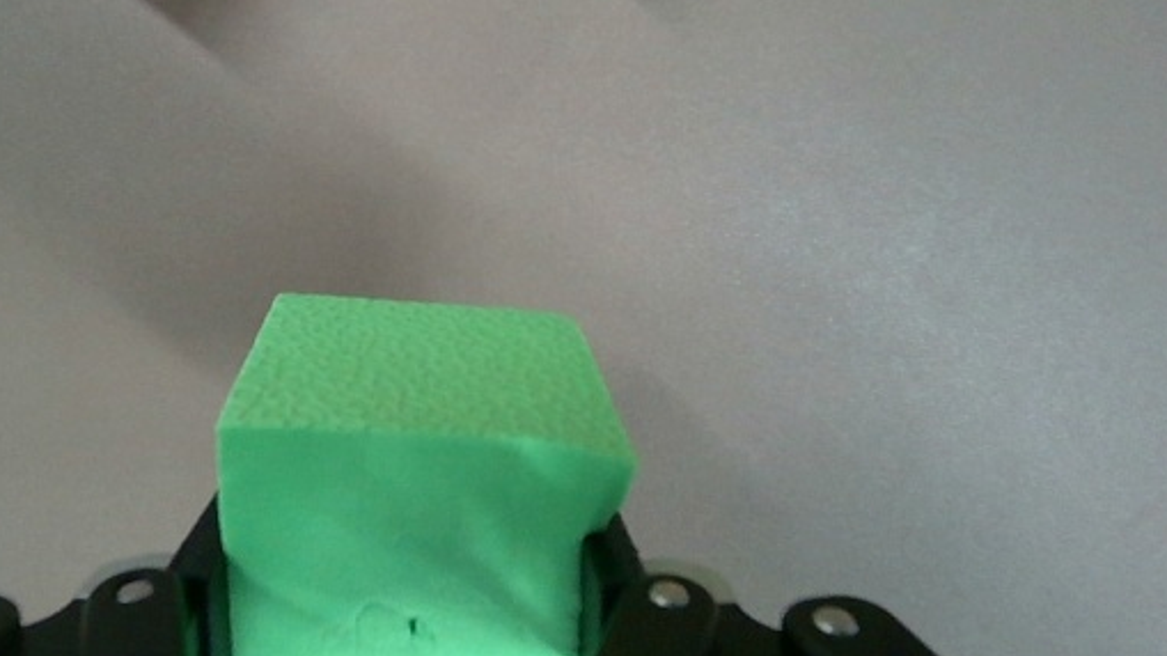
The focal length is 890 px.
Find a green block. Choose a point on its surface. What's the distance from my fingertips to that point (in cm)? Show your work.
Where the fingertips would meet: pixel (416, 545), depth ~ 16.4 cm
Green block: pixel (427, 457), depth ~ 12.4 cm
Forward = object depth - fingertip depth = 12.4 - 16.4 = -4.0 cm
Right of the fingertips ~ 0.4 cm
Down from the fingertips ~ -2.8 cm
Total distance = sqrt(forward**2 + right**2 + down**2) = sqrt((-4.0)**2 + 0.4**2 + (-2.8)**2) = 4.9 cm
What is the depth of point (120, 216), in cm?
25.3
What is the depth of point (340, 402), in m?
0.13
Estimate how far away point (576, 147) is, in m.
0.24
